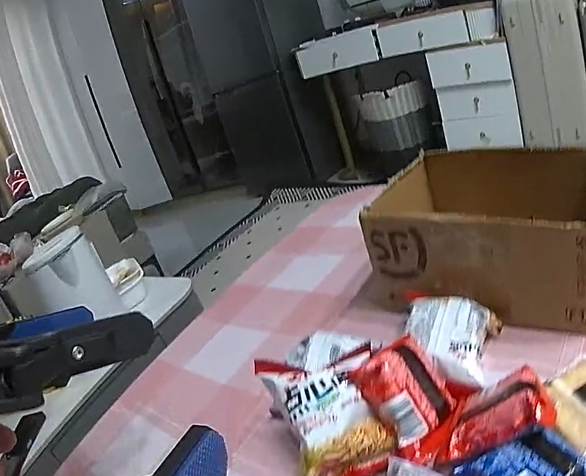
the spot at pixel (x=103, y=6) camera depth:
2.92 m
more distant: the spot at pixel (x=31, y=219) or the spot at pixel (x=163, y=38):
the spot at pixel (x=163, y=38)
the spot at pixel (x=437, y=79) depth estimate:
1.90 m
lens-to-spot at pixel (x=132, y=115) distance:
3.25 m
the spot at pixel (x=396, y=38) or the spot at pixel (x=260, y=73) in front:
the spot at pixel (x=396, y=38)
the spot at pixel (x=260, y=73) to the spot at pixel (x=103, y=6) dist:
1.71 m
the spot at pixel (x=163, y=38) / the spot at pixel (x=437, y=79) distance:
1.89 m
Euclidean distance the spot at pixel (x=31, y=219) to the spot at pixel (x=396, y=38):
1.84 m
